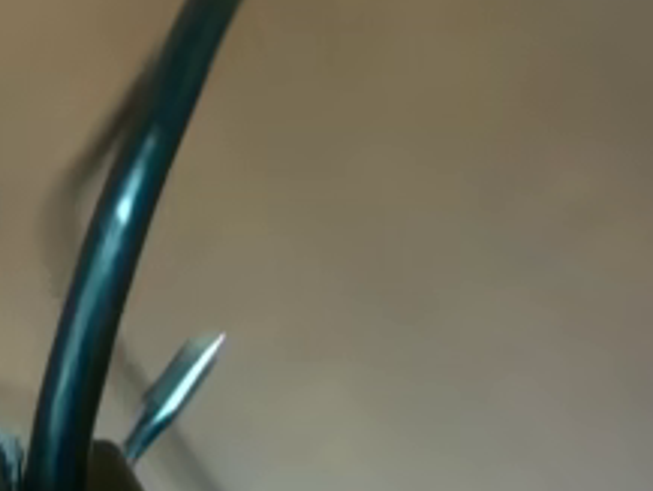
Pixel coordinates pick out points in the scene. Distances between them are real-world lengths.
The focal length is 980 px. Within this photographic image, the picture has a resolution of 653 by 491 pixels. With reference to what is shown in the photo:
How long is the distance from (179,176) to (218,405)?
12.7cm

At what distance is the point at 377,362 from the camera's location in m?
0.522

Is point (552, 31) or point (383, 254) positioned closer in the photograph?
point (383, 254)

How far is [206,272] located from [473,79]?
199 mm

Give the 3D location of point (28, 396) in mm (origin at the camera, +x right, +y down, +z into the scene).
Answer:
(-147, 76, 477)

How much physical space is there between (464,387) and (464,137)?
0.143 m

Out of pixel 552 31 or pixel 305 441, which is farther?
pixel 552 31

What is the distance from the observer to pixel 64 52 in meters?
0.556

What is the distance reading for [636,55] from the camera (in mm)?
626

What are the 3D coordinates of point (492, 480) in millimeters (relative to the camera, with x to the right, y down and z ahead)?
(72, 109, 511)

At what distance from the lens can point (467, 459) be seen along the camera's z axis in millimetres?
512

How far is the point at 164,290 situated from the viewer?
51.3cm

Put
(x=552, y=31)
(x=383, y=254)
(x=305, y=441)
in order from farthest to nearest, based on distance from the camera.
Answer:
(x=552, y=31), (x=383, y=254), (x=305, y=441)

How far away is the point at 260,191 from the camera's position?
21.47 inches

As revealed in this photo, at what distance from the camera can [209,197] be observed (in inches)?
21.21

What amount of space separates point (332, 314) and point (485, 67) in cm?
18.3

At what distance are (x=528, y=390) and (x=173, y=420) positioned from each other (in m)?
0.176

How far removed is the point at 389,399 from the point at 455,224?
0.105 metres

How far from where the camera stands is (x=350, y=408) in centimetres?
51.0

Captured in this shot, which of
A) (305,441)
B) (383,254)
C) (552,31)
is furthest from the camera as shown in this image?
(552,31)

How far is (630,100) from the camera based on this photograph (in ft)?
2.009

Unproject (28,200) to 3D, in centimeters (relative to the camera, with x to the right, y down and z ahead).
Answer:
(-16.1, -2.3, 51.7)
